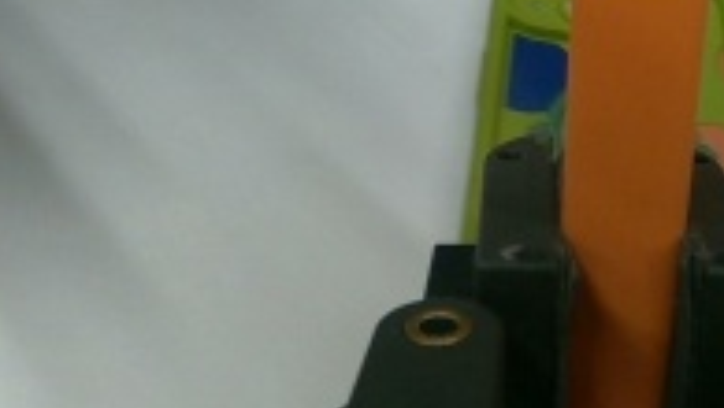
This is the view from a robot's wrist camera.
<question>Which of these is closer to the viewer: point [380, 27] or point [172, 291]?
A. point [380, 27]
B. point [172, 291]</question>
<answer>B</answer>
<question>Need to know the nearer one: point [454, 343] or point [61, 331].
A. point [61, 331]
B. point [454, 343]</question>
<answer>B</answer>
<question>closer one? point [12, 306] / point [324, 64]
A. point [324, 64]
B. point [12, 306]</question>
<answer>B</answer>
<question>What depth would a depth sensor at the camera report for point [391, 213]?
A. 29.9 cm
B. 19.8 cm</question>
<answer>B</answer>
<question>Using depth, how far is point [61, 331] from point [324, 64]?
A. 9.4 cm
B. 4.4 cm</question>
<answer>A</answer>
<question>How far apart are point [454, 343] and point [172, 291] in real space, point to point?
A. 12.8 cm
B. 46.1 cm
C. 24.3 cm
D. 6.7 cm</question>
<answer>A</answer>
